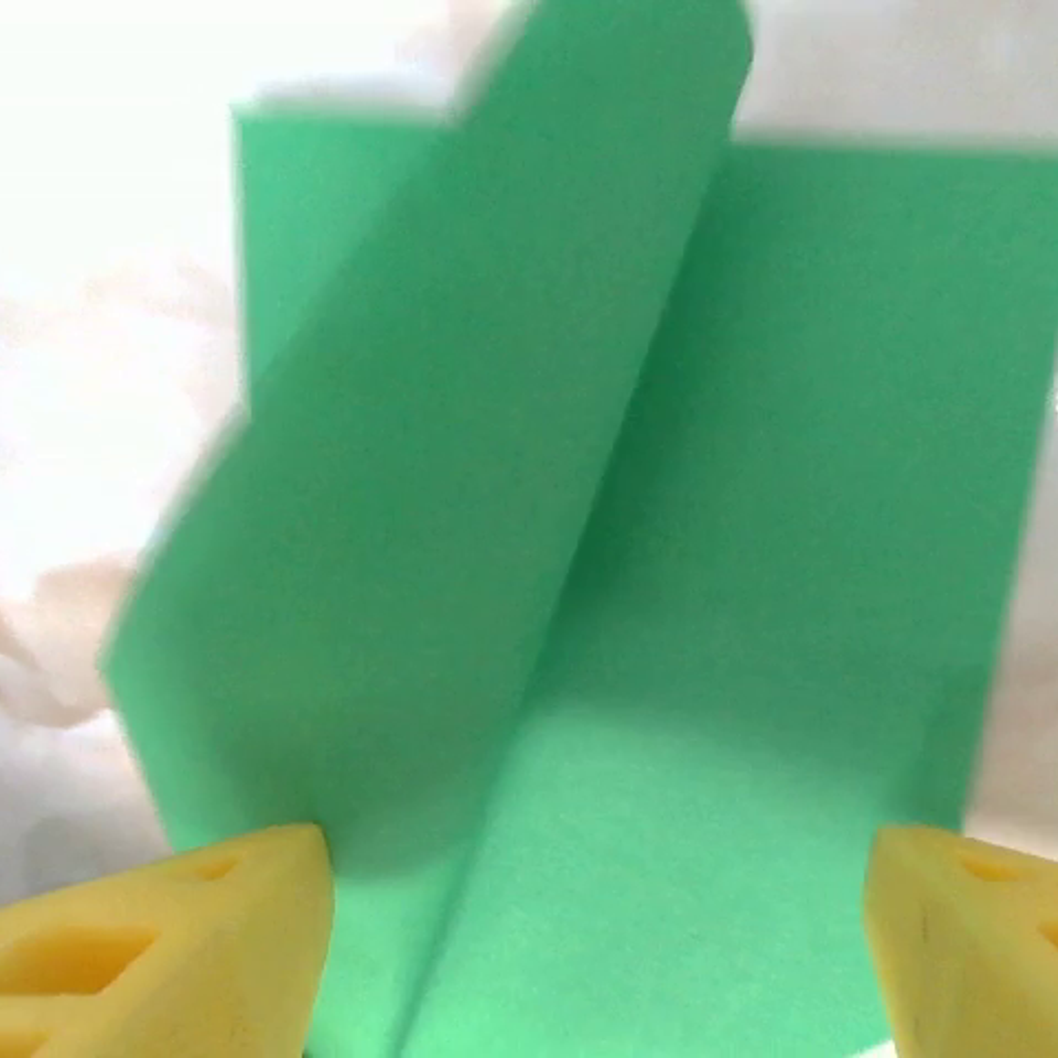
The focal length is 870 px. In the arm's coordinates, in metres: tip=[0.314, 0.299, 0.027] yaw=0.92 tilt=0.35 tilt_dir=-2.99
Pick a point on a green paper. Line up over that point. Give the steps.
Green paper: pixel (735, 684)
Spot straight below the gripper: (639, 780)
Gap right in the picture: about 0.012 m
Gap up in the picture: about 0.014 m
Picture right, in the arm's axes = (cos(yaw), sin(yaw)) = (cos(0.92), sin(0.92)) = (0.606, 0.796)
Picture up, in the arm's axes = (-sin(yaw), cos(yaw)) = (-0.796, 0.606)
Move = gap right * picture right + gap up * picture up = 0.012 * (0.606, 0.796) + 0.014 * (-0.796, 0.606) = (-0.004, 0.018) m
New position = tip + move = (0.314, 0.299) + (-0.004, 0.018) = (0.310, 0.317) m
Length of the move = sqrt((-0.004)^2 + 0.018^2) = 0.018 m
Lined up to begin with (within 0.02 m)? 0.018 < 0.02, so yes
